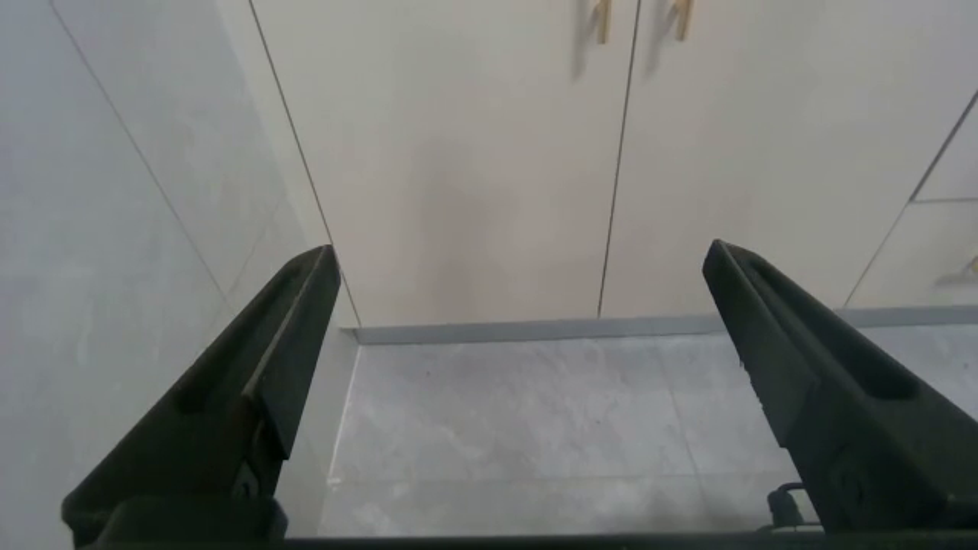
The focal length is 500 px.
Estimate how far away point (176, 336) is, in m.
0.43
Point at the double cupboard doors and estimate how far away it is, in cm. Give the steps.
Location: (457, 153)
Endpoints: (307, 163), (928, 163)
Span in pixels = 928 - 307 = 621 px
Actual span: about 80.3 cm
Depth = focal length * actual span / span in pixels = 500 * 80.3 / 621 = 64.7 cm
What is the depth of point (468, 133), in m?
0.59
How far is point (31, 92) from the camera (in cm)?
30.8
